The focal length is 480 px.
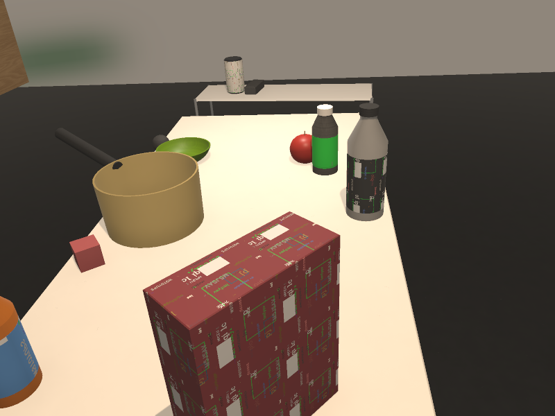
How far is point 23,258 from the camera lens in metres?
2.389

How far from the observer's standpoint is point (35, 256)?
2399mm

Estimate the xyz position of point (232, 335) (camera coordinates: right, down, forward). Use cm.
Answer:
(-3.3, 9.4, 35.2)

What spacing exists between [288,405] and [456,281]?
1788 mm

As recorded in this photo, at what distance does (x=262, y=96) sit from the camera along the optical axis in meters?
1.713

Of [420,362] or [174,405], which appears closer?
[174,405]

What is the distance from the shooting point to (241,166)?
3.338ft

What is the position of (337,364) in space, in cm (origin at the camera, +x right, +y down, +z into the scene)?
(6.1, 15.8, 48.4)

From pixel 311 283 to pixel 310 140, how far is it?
611mm

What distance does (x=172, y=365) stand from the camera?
0.375 metres

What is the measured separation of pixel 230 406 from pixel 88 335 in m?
0.295

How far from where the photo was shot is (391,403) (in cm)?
49.0

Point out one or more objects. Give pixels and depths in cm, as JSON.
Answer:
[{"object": "bottle", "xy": [325, 142], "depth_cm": 92.2}, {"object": "pot", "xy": [145, 211], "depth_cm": 72.9}, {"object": "box", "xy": [252, 324], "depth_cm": 36.5}, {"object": "bowl", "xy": [186, 147], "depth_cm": 109.0}]

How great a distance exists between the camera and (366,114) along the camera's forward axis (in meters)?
0.726

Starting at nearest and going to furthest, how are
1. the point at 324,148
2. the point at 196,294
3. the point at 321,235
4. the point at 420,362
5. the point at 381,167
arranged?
the point at 196,294 < the point at 321,235 < the point at 420,362 < the point at 381,167 < the point at 324,148

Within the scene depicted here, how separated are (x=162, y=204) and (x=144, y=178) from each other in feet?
0.546

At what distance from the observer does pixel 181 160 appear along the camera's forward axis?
85.2cm

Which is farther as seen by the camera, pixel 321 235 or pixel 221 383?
pixel 321 235
